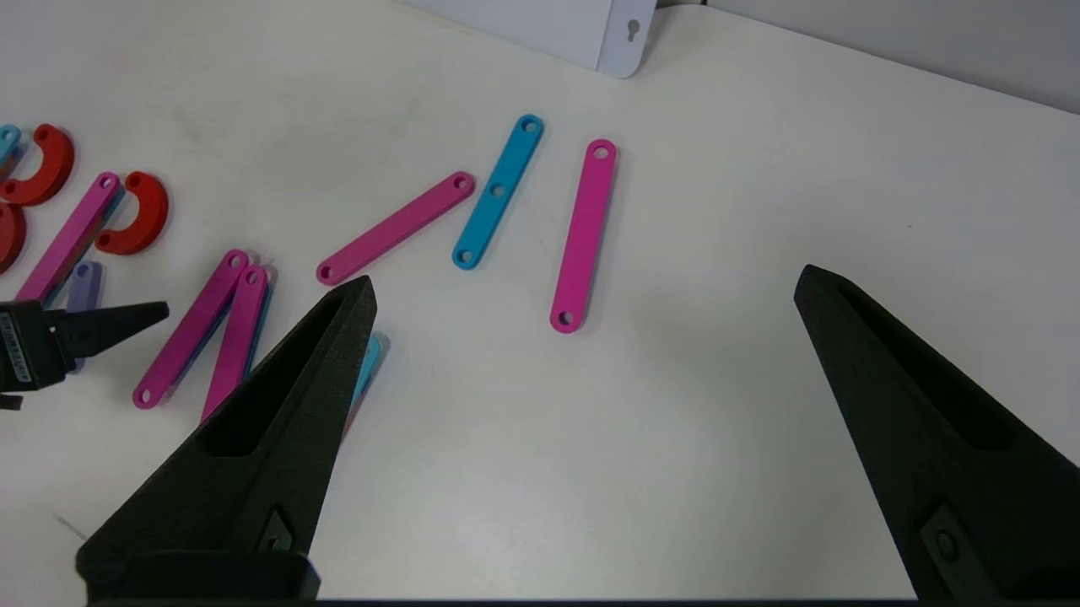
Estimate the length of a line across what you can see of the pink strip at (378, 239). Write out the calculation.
True span ≈ 13.1 cm
Edge pixels: (319, 279), (472, 177)
Span in the image = sqrt((472 - 319)^2 + (279 - 177)^2) = 184 px
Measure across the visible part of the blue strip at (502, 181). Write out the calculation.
True span ≈ 12.0 cm
Edge pixels: (460, 268), (535, 117)
Span in the image = sqrt((535 - 460)^2 + (268 - 117)^2) = 169 px
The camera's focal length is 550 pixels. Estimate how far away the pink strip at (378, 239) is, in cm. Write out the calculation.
Depth = focal length * true span / span in the image = 550 * 13.1 / 184 = 39.2 cm
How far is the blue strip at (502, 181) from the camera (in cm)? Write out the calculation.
Depth = focal length * true span / span in the image = 550 * 12.0 / 169 = 39.1 cm
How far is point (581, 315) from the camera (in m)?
0.347
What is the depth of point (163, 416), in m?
0.390
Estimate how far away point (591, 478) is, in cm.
33.5
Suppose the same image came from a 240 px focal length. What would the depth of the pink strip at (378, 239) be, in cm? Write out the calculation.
Depth = focal length * true span / span in the image = 240 * 13.1 / 184 = 17.1 cm
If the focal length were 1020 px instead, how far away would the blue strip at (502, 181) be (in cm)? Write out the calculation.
Depth = focal length * true span / span in the image = 1020 * 12.0 / 169 = 72.4 cm
